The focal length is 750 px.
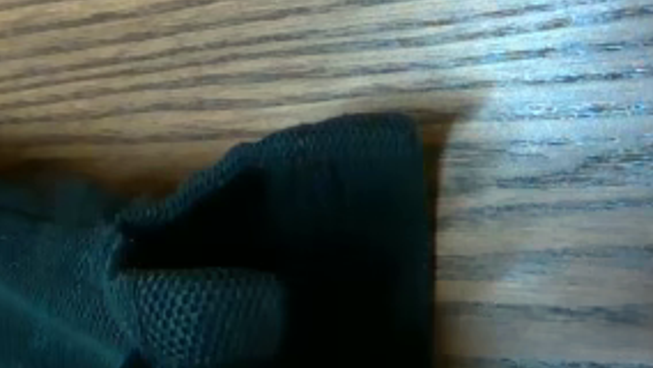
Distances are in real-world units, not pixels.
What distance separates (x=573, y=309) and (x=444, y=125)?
0.111ft

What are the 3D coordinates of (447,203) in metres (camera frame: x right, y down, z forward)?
(0.019, 0.003, 0.129)

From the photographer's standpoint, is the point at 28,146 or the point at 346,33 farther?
the point at 28,146

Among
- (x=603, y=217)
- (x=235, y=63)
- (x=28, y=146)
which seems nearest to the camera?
(x=603, y=217)

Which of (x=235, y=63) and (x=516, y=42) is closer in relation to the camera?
(x=516, y=42)

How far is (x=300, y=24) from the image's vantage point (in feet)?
0.44

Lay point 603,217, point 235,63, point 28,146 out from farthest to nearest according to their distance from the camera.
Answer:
1. point 28,146
2. point 235,63
3. point 603,217

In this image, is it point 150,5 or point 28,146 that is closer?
point 150,5

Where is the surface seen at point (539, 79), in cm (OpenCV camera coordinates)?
(3.2, -1.6, 12.0)

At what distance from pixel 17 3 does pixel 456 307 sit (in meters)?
0.12

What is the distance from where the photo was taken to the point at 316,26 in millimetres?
133

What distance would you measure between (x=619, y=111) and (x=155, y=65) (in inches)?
3.35

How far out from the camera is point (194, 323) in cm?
9.0

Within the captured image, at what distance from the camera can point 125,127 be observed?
6.13 inches

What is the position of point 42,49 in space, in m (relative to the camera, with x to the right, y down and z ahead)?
(-0.065, -0.031, 0.163)

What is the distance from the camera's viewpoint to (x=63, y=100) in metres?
0.16

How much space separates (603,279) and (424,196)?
0.03 meters

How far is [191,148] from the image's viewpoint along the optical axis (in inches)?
5.87

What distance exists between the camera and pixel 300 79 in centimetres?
13.7

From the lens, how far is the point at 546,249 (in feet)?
0.41

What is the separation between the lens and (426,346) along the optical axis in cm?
13.4

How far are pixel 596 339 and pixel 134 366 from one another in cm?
7.4

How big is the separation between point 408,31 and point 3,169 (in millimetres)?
107
